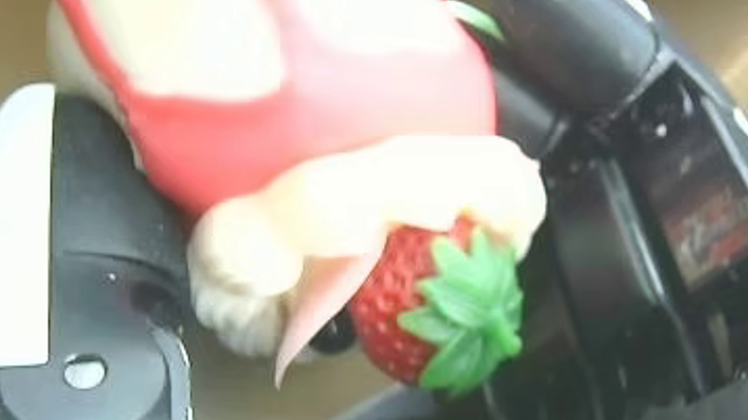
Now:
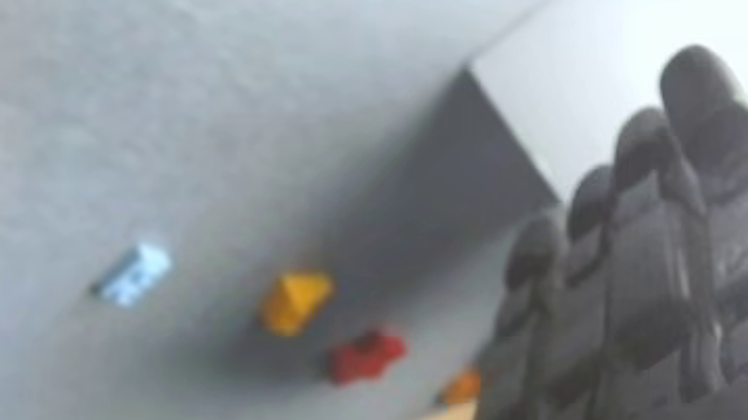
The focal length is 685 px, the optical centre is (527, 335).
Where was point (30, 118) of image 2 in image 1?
out of view
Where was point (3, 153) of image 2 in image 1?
out of view
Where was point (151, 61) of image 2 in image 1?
out of view
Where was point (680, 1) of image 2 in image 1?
out of view
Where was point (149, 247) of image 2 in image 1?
out of view
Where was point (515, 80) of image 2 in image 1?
out of view
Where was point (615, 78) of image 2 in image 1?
out of view
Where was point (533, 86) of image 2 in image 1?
out of view
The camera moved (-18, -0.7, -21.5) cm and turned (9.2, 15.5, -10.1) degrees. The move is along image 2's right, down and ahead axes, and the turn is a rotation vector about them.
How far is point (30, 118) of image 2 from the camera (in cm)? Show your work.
In image 1: out of view, so can't triangulate
Depth ≈ 24.9 cm
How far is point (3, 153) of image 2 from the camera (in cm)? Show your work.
In image 1: out of view, so can't triangulate
Depth ≈ 25.5 cm
